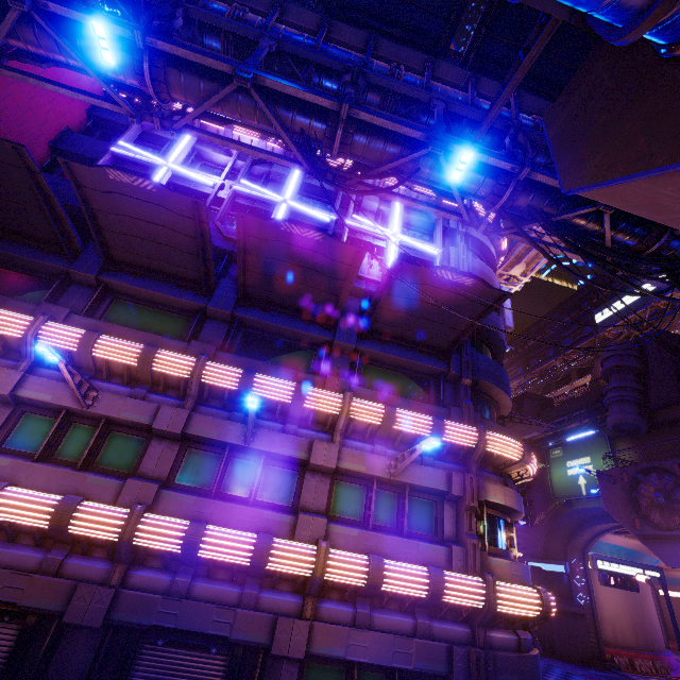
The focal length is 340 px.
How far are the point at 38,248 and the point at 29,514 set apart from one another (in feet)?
30.9

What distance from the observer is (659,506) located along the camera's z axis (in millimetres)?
21312

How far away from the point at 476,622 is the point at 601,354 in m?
57.6

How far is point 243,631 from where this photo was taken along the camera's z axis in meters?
8.74

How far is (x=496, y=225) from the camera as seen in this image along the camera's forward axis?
1078 centimetres

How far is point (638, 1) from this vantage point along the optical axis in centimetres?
403

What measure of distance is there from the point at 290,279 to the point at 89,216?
6.77 meters

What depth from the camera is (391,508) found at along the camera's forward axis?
11711 millimetres

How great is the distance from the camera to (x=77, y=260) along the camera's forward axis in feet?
41.2

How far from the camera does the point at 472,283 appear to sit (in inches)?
429

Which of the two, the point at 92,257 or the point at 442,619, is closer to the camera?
the point at 442,619

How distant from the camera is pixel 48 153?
1513cm

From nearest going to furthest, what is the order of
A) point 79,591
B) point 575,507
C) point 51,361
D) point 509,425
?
point 79,591 → point 51,361 → point 509,425 → point 575,507

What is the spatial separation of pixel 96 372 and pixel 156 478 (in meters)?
4.21

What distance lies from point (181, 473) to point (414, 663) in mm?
8546

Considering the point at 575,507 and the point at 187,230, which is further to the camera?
the point at 575,507

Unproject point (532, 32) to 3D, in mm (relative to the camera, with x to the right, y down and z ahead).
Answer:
(3399, -5421, 5992)

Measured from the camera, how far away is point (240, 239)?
35.3ft

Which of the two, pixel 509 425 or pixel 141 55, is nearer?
pixel 141 55

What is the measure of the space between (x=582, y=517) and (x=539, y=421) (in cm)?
2430

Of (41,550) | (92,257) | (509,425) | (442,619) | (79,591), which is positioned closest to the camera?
(79,591)

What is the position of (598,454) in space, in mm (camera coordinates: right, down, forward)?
(24065, 10624, 31625)

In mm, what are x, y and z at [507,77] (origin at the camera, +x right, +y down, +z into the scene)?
(3238, -5088, 6578)
